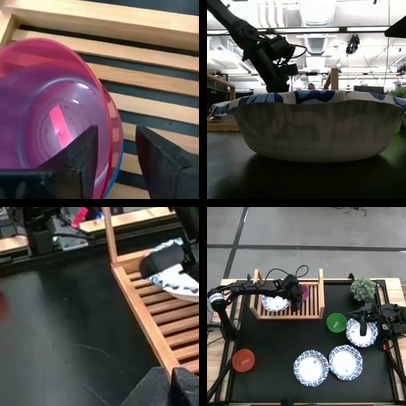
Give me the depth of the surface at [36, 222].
0.670m from the camera.
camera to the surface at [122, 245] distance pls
The surface at [122, 245] sits about 0.689m away.
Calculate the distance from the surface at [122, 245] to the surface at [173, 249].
Just about 0.350m.
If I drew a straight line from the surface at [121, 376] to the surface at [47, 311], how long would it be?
The distance is about 0.190m.
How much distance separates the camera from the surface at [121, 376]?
That's 0.412m.
